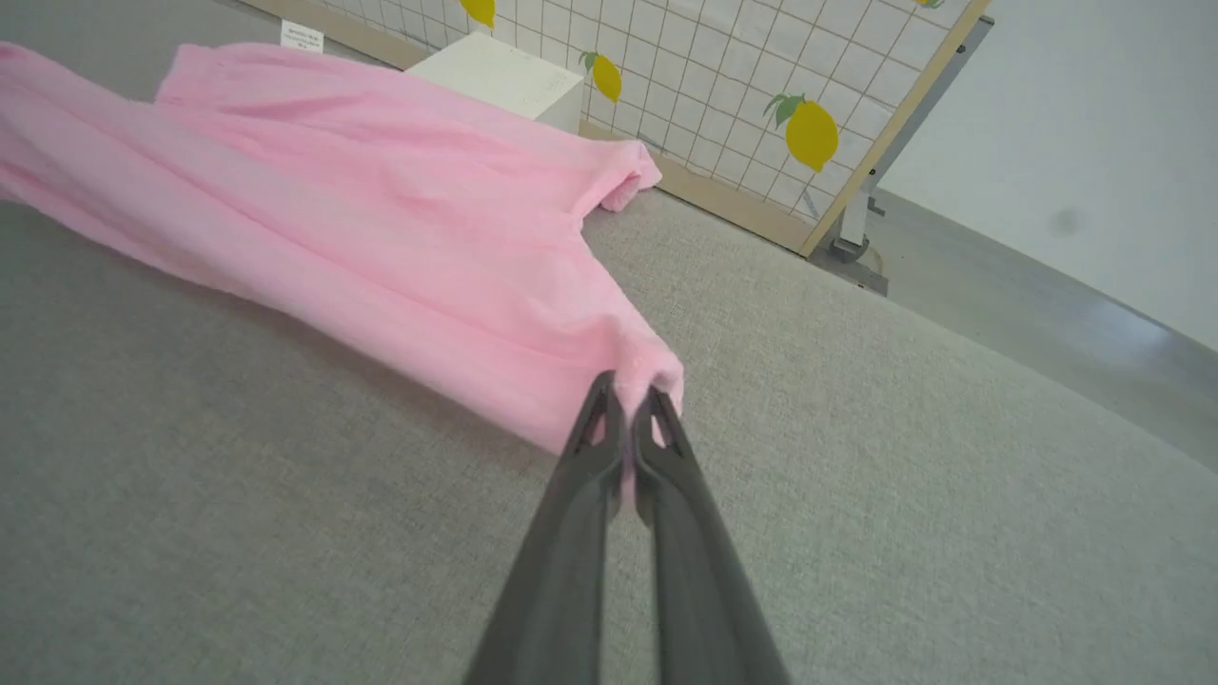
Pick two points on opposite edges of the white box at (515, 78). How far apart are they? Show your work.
Real size: about 24.9 cm
Opposite edges: (438, 50), (580, 103)
Apparent size = sqrt((580 - 438)^2 + (103 - 50)^2) = 152 px
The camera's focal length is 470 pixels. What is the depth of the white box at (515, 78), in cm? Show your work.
Depth = focal length * real size / apparent size = 470 * 24.9 / 152 = 77.0 cm
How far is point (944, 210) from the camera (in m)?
0.83
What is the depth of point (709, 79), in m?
0.69
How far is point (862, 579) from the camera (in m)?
0.19
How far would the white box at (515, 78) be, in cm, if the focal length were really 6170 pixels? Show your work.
Depth = focal length * real size / apparent size = 6170 * 24.9 / 152 = 1010.7 cm
